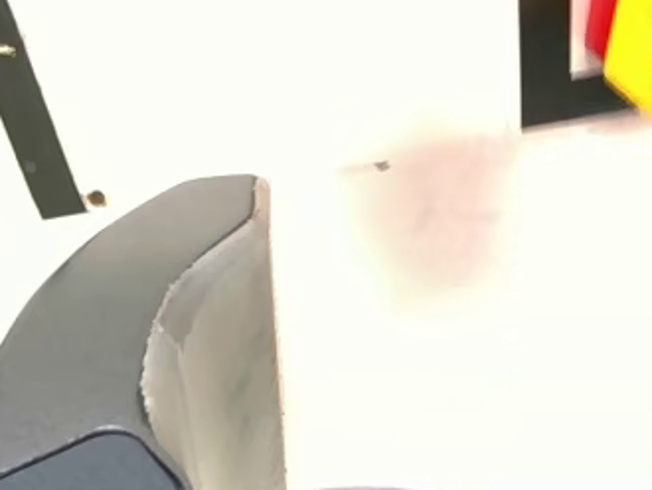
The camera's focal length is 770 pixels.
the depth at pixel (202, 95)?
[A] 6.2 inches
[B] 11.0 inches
[B] 11.0 inches
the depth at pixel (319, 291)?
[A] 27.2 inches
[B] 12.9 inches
[B] 12.9 inches
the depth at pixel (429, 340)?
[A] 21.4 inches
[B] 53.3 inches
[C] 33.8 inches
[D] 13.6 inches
[D] 13.6 inches
